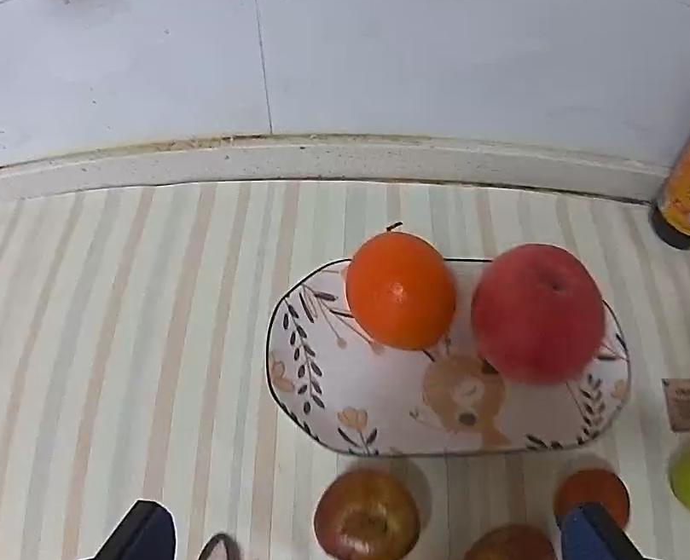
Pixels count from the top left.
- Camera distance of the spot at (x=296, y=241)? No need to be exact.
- 45 cm
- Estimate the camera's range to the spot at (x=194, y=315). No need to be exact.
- 41 cm
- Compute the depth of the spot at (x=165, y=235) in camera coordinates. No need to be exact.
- 46 cm
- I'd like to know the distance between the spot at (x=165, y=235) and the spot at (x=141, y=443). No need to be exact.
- 19 cm
